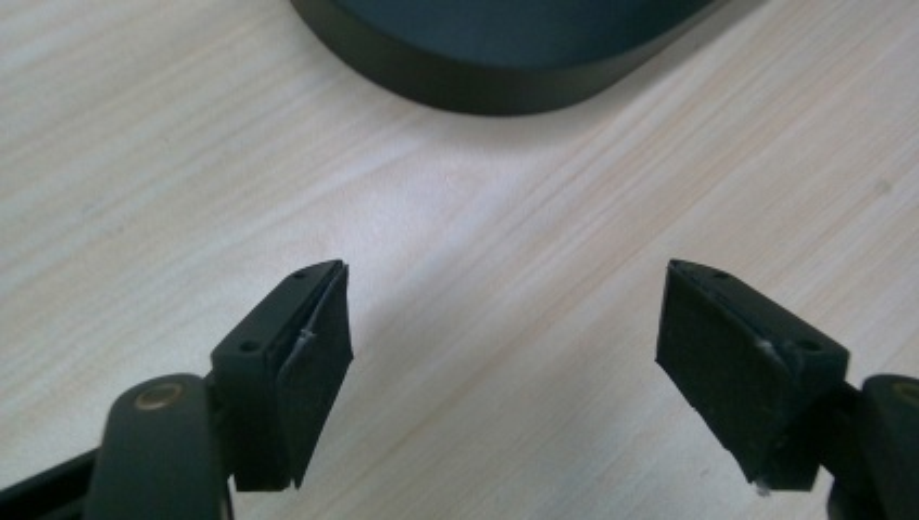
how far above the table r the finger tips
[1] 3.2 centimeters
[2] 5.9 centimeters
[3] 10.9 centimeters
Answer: 1
